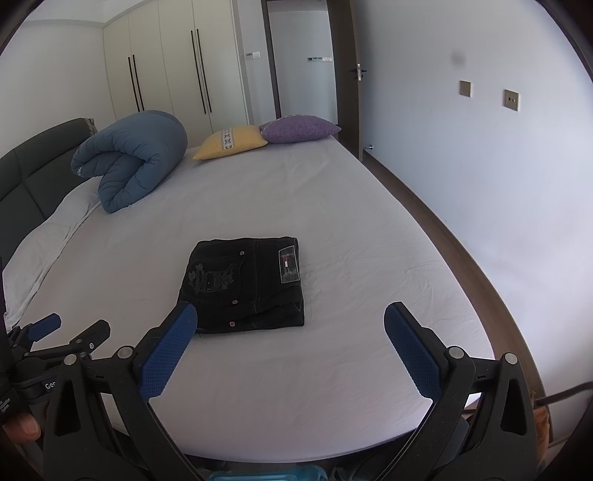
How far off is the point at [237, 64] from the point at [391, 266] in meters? 2.78 m
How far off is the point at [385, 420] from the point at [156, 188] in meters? 1.34 m
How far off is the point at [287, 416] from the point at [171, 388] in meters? 0.22 m
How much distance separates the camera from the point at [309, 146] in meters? 1.22 m
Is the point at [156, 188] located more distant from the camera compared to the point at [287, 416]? Yes
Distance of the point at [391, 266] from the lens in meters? 0.49 m
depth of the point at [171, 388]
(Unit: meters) 0.31 m
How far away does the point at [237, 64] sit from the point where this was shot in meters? 2.06 m
